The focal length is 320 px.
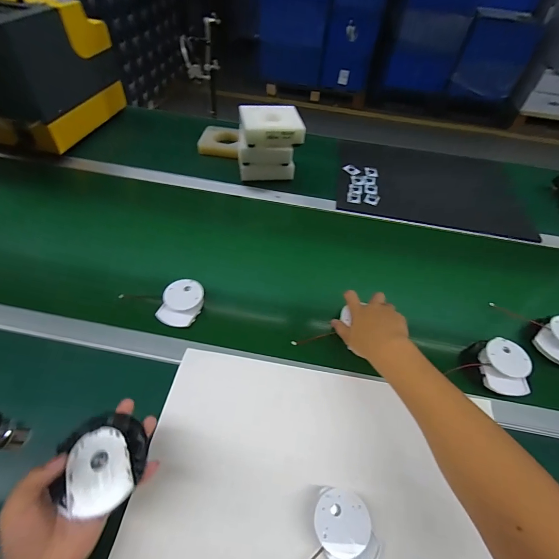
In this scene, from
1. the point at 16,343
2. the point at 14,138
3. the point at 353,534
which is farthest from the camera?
the point at 14,138

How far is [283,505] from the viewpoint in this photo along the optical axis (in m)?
0.428

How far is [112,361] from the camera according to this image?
2.380ft

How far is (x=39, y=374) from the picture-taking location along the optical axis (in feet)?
2.001

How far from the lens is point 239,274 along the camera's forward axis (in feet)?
3.274

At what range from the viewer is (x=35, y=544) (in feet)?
0.968

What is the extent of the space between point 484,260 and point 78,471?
3.218 feet

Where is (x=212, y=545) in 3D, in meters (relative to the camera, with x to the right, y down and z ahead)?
(-0.083, 0.332, 0.401)

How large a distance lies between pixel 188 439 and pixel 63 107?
83.8 centimetres

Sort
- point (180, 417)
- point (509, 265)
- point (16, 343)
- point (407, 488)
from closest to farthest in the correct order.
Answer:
point (407, 488)
point (180, 417)
point (16, 343)
point (509, 265)

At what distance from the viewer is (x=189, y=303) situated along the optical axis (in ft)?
1.797

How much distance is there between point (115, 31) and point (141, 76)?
0.324 metres

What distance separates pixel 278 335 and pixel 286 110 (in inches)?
21.59

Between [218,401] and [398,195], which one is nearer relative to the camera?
[218,401]

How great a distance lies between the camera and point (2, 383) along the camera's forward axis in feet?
1.943

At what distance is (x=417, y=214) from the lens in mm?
889

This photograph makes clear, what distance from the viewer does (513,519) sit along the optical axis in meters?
0.263

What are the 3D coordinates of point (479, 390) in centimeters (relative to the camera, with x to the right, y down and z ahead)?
(32.7, 18.1, 52.6)

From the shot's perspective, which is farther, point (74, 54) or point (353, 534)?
point (74, 54)

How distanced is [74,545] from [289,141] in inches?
30.02

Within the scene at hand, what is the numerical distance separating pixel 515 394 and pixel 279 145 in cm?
66.2

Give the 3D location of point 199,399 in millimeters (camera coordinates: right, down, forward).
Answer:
(-120, 180, 482)

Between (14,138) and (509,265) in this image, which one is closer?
(14,138)
